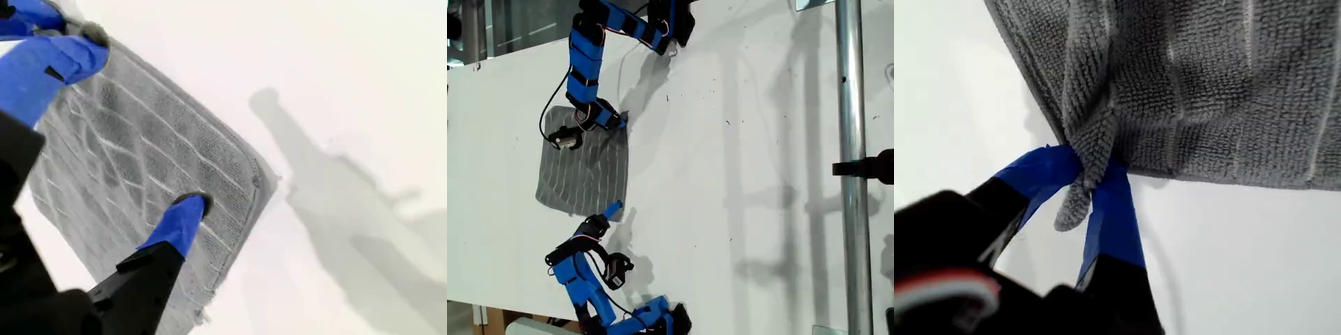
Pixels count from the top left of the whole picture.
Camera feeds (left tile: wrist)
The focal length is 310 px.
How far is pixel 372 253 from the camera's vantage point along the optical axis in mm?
179

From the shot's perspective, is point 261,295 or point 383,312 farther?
point 261,295

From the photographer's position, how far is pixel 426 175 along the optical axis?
0.499 ft

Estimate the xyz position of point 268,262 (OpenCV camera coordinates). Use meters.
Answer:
(0.031, 0.068, 0.225)

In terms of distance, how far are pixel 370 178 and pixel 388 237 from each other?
3.3 centimetres

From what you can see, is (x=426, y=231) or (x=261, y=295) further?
(x=261, y=295)

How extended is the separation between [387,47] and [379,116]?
0.03 meters

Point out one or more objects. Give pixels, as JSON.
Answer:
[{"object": "striped cloth", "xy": [126, 175]}]

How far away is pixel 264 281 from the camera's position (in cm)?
23.2

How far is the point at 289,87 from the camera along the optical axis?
0.18 m

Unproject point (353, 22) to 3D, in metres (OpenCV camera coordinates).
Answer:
(0.062, -0.071, 0.155)

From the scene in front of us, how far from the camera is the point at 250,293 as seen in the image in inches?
9.59

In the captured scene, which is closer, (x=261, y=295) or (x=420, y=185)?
(x=420, y=185)

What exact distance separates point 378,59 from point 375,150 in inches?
1.76

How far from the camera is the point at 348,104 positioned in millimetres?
166

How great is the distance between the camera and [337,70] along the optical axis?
0.17 metres

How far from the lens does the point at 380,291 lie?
18.2 centimetres

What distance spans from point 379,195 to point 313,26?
96 millimetres
